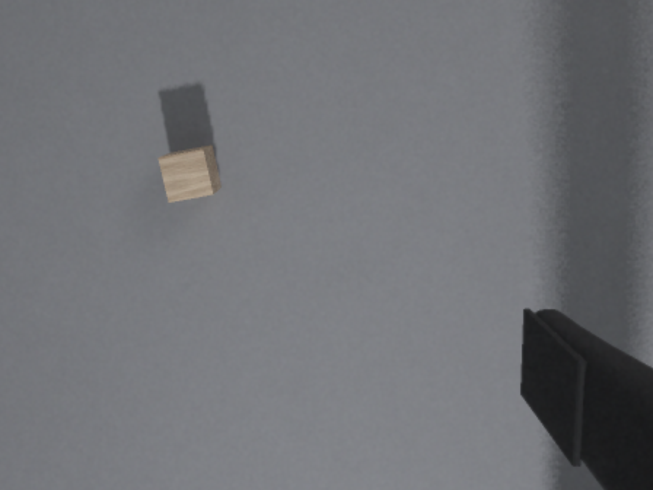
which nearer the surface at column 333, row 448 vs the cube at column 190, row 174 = The cube at column 190, row 174.
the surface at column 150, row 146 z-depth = 16 inches.
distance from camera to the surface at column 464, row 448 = 17 inches.
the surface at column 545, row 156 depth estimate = 16 inches.
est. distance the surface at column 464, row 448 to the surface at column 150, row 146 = 11 inches.
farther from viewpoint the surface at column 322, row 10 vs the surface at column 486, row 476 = The surface at column 486, row 476.
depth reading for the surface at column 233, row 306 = 17 inches.
